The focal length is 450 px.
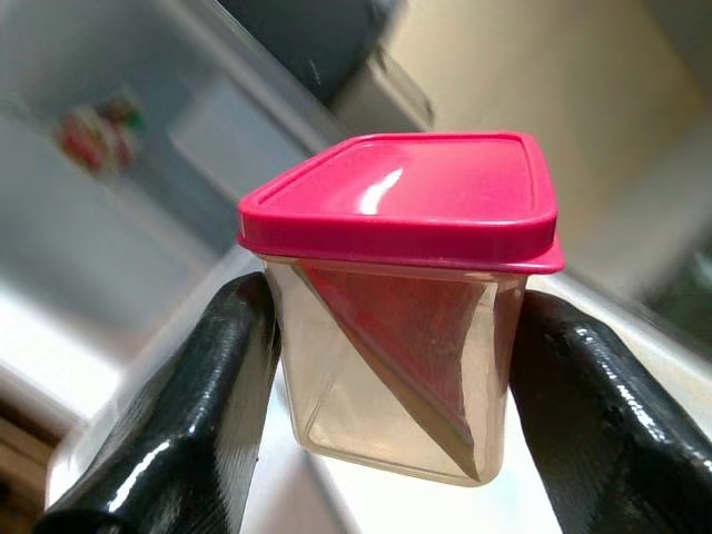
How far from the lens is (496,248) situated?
0.227ft

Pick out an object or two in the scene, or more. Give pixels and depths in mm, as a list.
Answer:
- pink-lidded container (407, 300): 84 mm

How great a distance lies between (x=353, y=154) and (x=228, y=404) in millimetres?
90

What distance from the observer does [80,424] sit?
1.608ft

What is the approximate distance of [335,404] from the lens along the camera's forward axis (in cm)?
11.0

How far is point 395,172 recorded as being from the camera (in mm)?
111

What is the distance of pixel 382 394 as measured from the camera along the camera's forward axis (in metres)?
0.102

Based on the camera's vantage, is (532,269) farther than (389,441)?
No

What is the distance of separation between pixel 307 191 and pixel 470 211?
3.8 centimetres

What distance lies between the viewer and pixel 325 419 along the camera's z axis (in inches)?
4.52

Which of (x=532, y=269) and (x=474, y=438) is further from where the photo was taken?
(x=474, y=438)

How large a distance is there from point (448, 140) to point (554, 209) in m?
0.075

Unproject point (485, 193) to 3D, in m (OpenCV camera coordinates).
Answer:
(0.025, -0.013, 0.087)

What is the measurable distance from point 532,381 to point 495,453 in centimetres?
2.6

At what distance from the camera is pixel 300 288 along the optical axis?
0.091 m

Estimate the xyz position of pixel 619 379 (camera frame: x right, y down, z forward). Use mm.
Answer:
(37, 17, 64)

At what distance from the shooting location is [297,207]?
0.084 m
